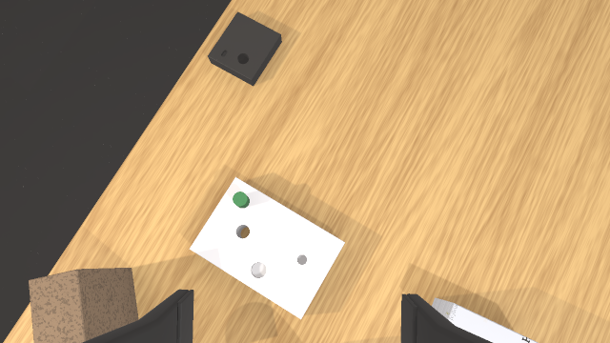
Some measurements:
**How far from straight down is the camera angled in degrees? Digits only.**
12

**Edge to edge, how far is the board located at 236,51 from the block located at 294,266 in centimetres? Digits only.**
11.7

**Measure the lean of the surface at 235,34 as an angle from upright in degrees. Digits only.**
90

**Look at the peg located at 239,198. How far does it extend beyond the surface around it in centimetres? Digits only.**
1.8

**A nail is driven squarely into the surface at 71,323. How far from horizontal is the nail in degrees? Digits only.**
90

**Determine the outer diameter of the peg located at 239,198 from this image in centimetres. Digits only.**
1.5

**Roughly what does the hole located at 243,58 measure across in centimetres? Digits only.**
1.4

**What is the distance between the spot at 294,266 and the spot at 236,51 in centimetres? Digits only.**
25.5

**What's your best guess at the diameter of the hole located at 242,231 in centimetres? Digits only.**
1.4

